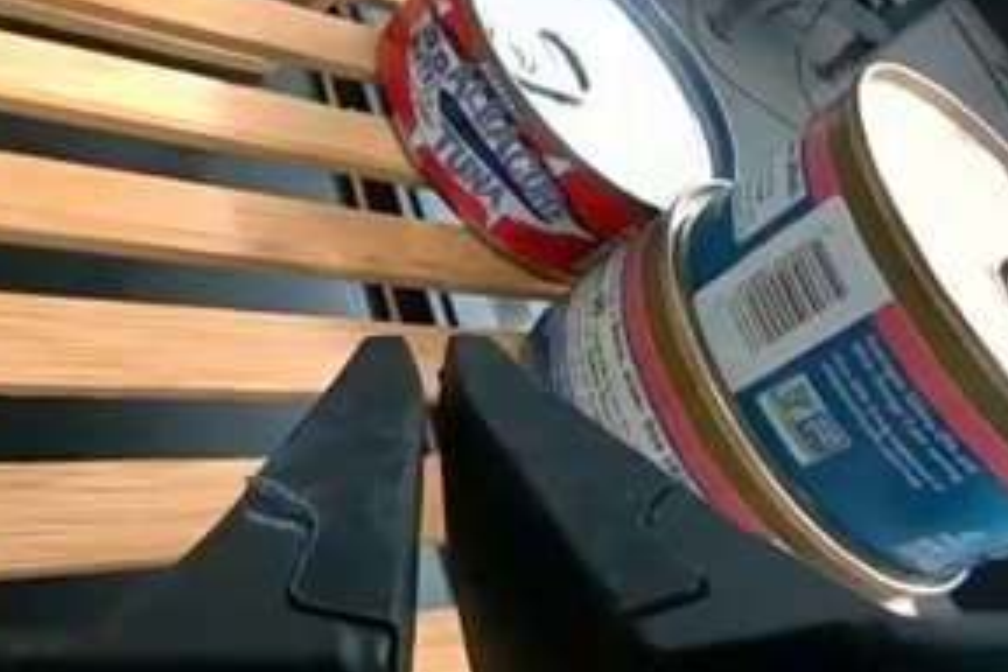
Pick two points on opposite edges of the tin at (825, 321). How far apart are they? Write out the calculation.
True span ≈ 7.0 cm
Edge pixels: (729, 194), (1002, 554)
Span in pixels = √((1002 - 729)² + (554 - 194)²) = 452 px
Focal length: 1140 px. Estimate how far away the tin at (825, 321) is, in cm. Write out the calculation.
Depth = focal length × true span / span in pixels = 1140 × 7.0 / 452 = 17.7 cm
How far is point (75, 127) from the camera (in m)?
0.221
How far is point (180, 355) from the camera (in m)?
0.190
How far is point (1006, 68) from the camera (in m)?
4.835
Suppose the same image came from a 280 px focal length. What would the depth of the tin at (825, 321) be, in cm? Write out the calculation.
Depth = focal length × true span / span in pixels = 280 × 7.0 / 452 = 4.3 cm
